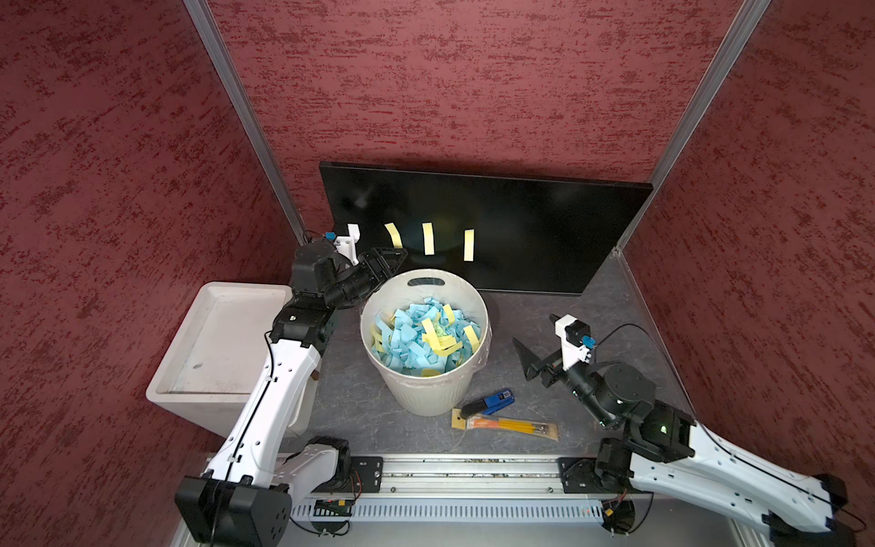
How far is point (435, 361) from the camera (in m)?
0.718
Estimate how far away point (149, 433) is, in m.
0.622
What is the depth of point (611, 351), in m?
0.956
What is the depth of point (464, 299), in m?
0.752
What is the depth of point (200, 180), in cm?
74.6
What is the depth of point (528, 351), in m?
0.595
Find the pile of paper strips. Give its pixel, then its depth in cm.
(428, 337), 71.7 cm
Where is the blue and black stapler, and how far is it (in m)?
(491, 404), 0.866 m
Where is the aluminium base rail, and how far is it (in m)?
(508, 475), 0.764 m
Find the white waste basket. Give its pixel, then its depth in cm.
(447, 394), 71.2 cm
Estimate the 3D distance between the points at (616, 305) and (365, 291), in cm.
82.9
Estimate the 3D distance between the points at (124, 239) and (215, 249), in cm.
22.7
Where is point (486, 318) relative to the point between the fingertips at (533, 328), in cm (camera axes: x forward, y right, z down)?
2.3, -9.1, -1.6
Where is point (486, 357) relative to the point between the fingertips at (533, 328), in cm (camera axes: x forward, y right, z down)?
1.9, -9.1, 6.3
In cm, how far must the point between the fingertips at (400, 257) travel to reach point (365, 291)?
11.5
